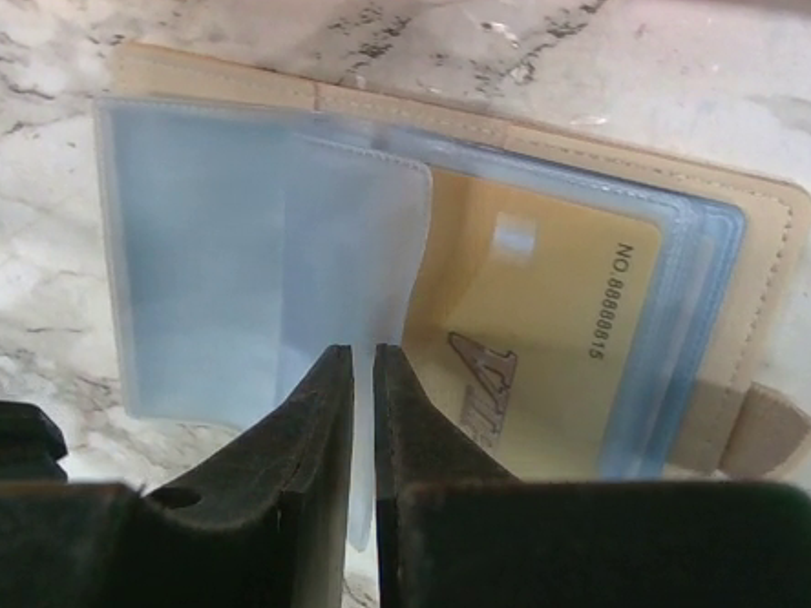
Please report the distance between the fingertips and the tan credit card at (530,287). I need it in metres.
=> Distance is 0.038m.
